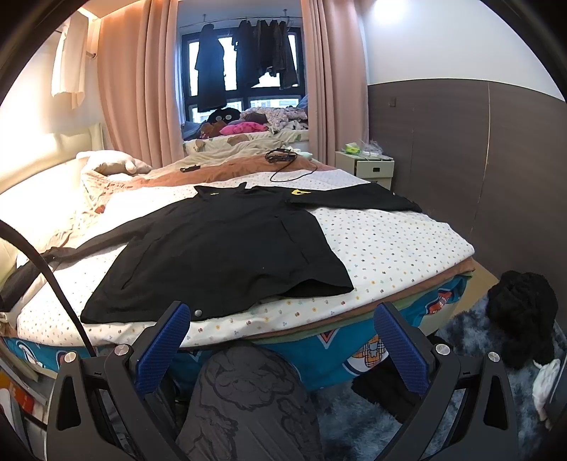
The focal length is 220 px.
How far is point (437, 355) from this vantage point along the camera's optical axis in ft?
0.197

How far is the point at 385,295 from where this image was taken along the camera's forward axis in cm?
34.1

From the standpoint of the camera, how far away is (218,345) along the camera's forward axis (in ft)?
0.932

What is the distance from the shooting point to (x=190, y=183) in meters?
1.039

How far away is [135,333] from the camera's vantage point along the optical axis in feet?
0.872

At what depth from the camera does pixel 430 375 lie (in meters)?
0.055

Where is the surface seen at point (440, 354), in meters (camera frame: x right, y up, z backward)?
(0.064, -0.046, -0.060)

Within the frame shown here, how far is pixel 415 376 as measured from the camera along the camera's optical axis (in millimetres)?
63

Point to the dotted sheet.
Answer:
(389, 244)

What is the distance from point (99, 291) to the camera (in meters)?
0.295
